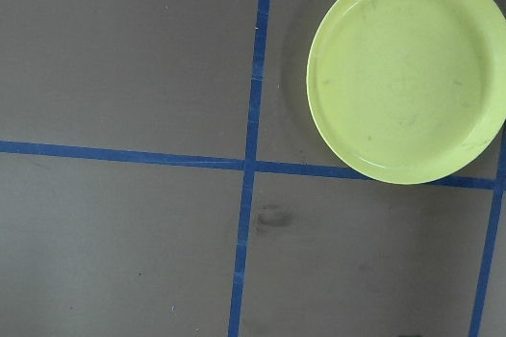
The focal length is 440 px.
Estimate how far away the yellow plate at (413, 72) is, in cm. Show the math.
Real size ≈ 18.2 cm
Edge pixels: (320, 28), (503, 119)
Apparent size = √((503 - 320)² + (119 - 28)²) = 204 px
Distance from the camera = focal length · real size / apparent size = 440 · 18.2 / 204 = 39.3 cm
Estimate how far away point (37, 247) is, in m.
0.406
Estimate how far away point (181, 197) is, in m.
0.405
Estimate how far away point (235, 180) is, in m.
0.405
